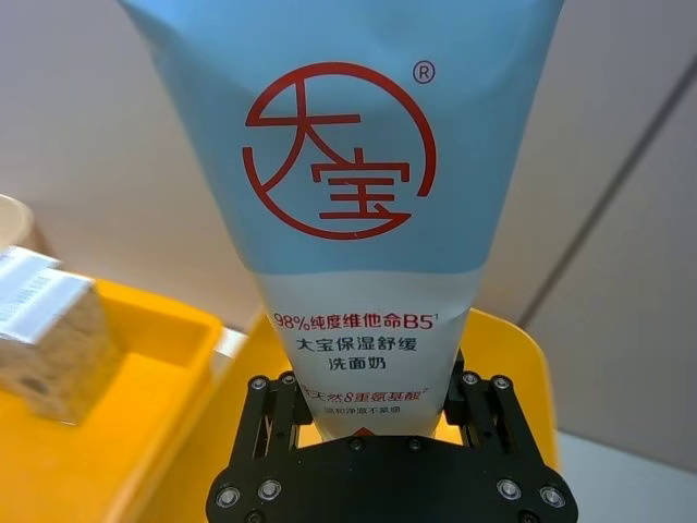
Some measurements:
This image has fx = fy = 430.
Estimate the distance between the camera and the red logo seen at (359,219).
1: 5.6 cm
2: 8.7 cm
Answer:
2: 8.7 cm
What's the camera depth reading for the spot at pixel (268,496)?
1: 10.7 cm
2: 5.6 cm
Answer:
1: 10.7 cm
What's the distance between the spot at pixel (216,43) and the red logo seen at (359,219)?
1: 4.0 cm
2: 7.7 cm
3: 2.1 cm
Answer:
1: 4.0 cm
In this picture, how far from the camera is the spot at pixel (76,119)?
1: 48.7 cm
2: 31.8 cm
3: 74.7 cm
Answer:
2: 31.8 cm
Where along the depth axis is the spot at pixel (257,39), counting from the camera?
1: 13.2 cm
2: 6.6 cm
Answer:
2: 6.6 cm
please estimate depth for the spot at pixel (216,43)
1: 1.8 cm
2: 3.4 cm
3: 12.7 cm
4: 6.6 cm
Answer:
4: 6.6 cm
